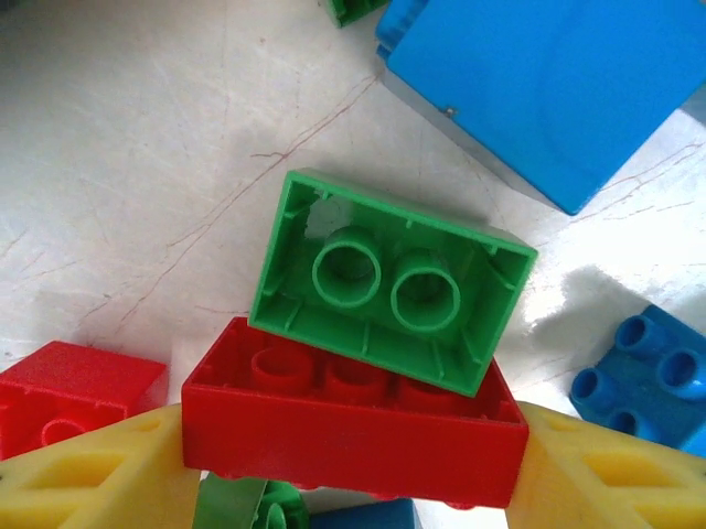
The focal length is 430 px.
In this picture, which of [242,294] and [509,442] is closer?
[509,442]

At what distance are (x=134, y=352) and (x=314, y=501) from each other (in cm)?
6.9

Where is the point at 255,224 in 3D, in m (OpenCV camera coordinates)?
(-0.022, -0.010, 0.105)

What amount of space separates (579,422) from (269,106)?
0.296 feet

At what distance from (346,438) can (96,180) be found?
0.085m

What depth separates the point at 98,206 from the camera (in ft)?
0.351

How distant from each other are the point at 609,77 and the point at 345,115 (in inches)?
2.03

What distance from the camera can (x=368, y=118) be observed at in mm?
96

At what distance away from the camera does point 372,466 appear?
0.082 meters

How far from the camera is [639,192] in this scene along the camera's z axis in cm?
9.6

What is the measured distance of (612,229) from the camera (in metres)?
0.099

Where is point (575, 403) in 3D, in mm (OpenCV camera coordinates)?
(56, 34, 105)

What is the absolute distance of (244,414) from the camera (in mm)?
81

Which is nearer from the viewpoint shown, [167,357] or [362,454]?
[362,454]

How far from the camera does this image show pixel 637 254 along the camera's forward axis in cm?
10.0

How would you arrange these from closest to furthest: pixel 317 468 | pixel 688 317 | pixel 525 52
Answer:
pixel 525 52, pixel 317 468, pixel 688 317

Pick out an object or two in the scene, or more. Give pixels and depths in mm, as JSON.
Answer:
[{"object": "red brick", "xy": [353, 423], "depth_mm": 80}, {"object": "hollow green brick", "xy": [392, 281], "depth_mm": 90}]

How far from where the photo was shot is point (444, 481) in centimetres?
8.2
